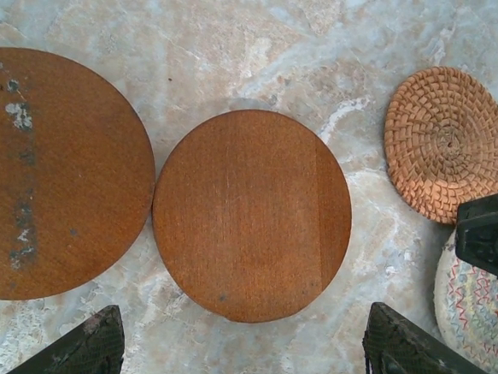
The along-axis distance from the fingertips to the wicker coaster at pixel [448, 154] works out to 14 centimetres.
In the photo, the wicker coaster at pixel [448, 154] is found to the right of the gripper.
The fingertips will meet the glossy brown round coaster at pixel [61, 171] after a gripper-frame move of 8 centimetres to the left, 2 centimetres up and 7 centimetres forward.
